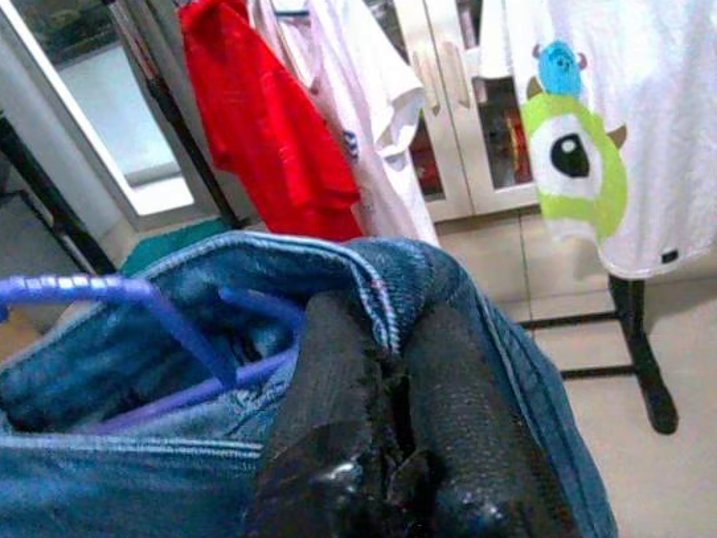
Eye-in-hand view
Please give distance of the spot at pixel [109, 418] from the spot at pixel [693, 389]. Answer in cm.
96.4
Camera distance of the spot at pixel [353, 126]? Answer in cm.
73.3
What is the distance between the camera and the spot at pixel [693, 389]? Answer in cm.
88.5
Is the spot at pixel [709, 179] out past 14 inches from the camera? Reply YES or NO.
YES
